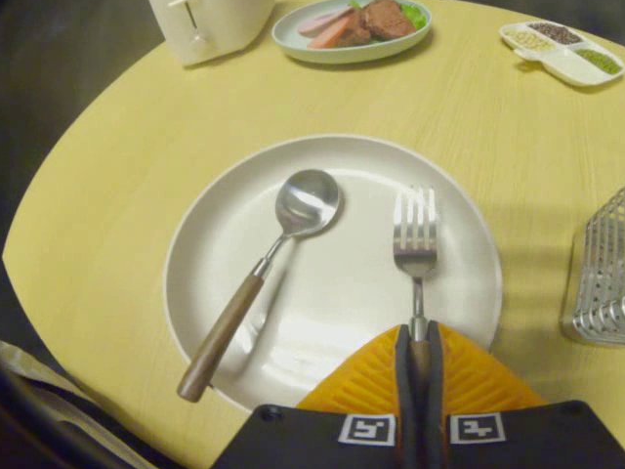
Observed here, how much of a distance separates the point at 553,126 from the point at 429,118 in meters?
0.12

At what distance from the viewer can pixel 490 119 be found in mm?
237

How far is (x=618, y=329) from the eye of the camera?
10.3cm

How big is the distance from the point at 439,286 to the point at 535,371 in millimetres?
96

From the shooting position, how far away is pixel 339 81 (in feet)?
1.00

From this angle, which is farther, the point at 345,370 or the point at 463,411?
the point at 345,370

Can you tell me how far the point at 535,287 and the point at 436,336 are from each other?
11.0cm

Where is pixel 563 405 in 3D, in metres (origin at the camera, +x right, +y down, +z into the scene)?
(0.060, 0.057, 0.054)

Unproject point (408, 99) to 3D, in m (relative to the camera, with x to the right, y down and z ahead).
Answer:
(0.085, -0.148, 0.270)

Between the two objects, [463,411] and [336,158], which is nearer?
[463,411]

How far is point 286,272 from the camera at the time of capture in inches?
8.66

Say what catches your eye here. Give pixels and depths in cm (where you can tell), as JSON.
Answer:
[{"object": "white plate", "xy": [338, 161], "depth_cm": 23.5}, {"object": "cream toaster", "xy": [211, 5], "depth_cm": 28.9}, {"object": "spoon", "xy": [270, 254], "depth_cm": 21.3}, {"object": "fork", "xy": [416, 239]}]

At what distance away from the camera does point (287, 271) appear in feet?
0.72

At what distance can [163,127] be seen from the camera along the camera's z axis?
351 mm

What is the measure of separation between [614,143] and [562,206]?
0.391 feet

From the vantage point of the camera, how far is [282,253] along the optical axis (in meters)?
0.23

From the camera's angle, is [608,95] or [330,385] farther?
[608,95]

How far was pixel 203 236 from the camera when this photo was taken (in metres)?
0.23
